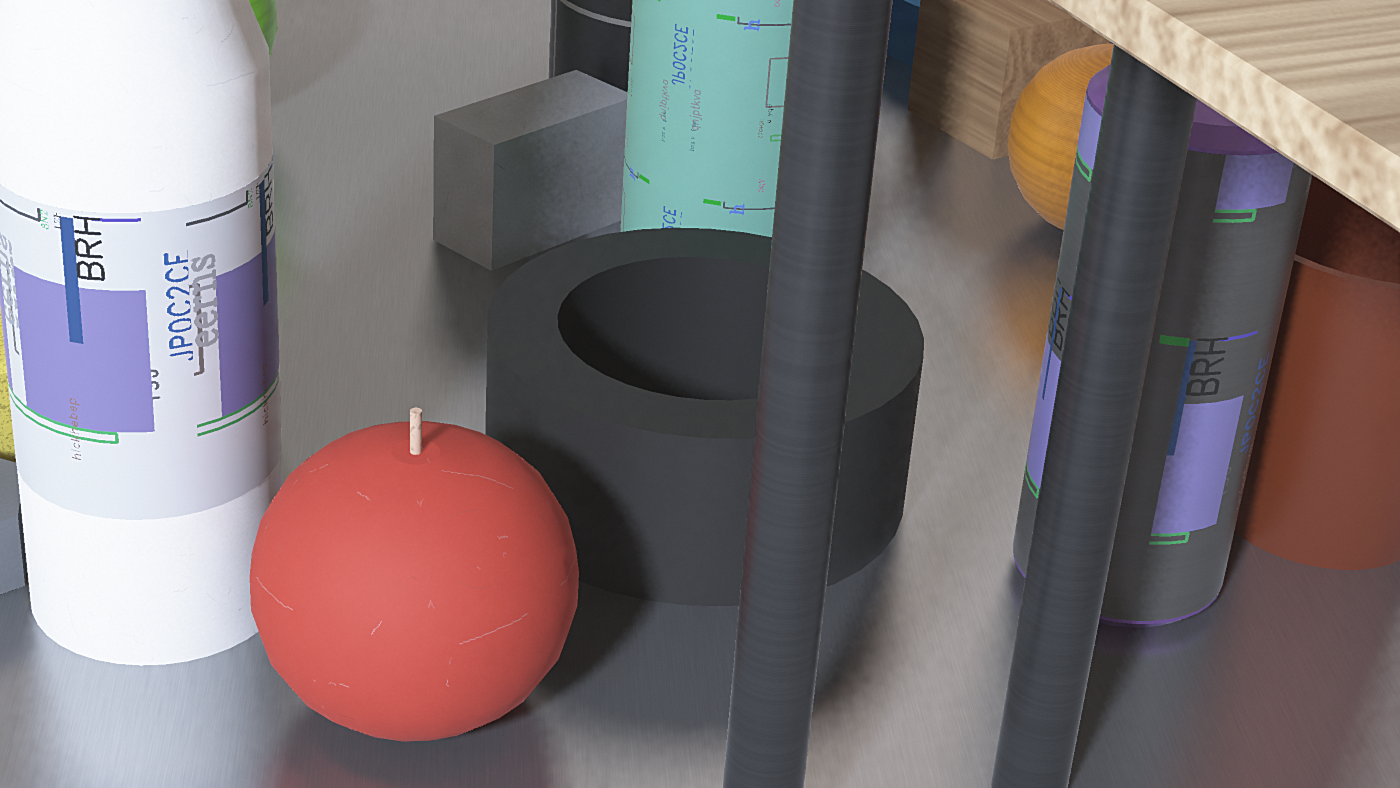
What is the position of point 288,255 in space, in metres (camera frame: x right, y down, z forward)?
(-0.127, -0.043, 0.702)

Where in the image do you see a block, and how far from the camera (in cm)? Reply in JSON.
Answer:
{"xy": [985, 63], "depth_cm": 79.1}

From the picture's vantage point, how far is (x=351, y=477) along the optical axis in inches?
18.82

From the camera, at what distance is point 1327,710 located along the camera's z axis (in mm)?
536

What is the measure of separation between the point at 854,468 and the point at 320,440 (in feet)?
0.50

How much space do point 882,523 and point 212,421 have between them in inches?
6.83

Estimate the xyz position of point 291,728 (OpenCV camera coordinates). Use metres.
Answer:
(-0.091, 0.074, 0.506)

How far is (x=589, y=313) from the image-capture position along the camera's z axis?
60.4 cm

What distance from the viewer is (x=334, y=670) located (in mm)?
473

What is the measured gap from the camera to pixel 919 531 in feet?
1.94

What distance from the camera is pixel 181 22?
1.494 ft

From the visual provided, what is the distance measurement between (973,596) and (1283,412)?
90mm

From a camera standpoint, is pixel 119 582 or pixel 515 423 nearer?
pixel 119 582

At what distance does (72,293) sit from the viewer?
1.556 ft

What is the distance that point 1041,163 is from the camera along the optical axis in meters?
0.72

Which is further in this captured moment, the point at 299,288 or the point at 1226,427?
the point at 299,288

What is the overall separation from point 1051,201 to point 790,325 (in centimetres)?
33.9

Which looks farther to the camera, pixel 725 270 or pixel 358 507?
pixel 725 270
